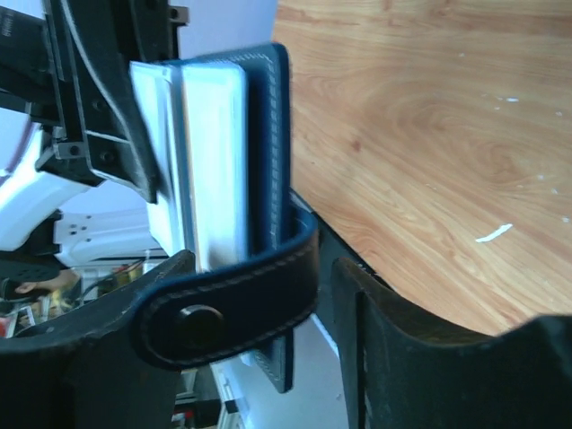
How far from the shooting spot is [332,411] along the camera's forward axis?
0.511 m

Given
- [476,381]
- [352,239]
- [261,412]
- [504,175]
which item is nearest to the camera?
[476,381]

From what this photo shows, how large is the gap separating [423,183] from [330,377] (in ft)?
0.959

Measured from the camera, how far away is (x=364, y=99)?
466mm

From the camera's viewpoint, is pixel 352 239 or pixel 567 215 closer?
pixel 567 215

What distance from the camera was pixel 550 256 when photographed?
0.906ft

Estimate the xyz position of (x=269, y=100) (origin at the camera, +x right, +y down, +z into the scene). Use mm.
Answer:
(-4, -27, 91)

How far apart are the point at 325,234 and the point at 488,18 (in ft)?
1.016

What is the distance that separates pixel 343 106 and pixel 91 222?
369mm

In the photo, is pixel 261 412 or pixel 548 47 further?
pixel 261 412

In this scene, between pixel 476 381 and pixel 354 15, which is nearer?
pixel 476 381

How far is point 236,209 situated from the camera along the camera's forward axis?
10.9 cm

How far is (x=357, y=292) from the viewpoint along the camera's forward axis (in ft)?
0.332

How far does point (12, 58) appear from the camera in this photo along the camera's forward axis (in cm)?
24.8

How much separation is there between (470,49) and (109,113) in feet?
0.986

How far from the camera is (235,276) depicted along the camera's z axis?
0.276 feet

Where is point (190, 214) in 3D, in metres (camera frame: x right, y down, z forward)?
(-0.038, 0.000, 0.152)

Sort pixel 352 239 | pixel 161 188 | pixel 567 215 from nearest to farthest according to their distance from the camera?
1. pixel 161 188
2. pixel 567 215
3. pixel 352 239

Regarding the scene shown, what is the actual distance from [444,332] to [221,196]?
73 millimetres

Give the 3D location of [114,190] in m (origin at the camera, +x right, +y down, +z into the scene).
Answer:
(-0.358, -0.050, 0.795)

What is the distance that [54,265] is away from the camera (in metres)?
0.490

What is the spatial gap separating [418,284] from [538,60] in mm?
216

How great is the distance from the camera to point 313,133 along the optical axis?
0.573 metres
